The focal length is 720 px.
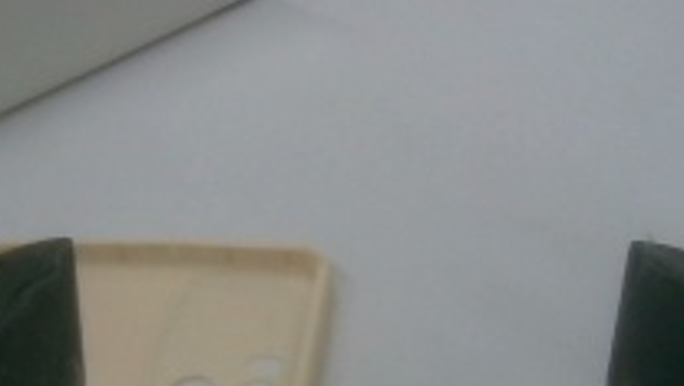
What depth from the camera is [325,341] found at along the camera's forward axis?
240mm

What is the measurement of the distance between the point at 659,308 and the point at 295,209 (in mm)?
210

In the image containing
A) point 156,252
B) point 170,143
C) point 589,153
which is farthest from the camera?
point 170,143

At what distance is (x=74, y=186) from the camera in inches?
12.55

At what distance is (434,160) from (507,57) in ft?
0.28

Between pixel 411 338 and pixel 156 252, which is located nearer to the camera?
pixel 411 338

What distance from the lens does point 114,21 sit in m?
0.39

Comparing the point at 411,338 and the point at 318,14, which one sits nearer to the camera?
the point at 411,338

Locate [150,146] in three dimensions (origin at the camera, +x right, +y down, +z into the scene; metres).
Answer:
(-0.091, -0.022, 0.336)

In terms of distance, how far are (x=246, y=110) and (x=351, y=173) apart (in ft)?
0.24

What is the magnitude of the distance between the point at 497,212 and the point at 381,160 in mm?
57

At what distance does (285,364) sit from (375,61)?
190 mm

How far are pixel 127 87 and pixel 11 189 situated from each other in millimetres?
89

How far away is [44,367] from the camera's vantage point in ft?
0.26

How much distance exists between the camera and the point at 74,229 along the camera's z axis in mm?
296

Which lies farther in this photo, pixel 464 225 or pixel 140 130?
pixel 140 130

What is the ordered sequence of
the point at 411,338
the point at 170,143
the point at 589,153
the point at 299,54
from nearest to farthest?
the point at 411,338 → the point at 589,153 → the point at 170,143 → the point at 299,54

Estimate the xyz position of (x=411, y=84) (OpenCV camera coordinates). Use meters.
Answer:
(0.033, -0.052, 0.354)

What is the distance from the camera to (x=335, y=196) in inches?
11.65

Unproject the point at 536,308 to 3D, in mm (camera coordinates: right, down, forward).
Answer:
(64, 39, 243)

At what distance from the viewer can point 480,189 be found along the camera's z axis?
0.954 feet

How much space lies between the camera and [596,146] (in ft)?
1.00

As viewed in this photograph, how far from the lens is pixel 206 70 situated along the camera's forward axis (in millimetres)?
384
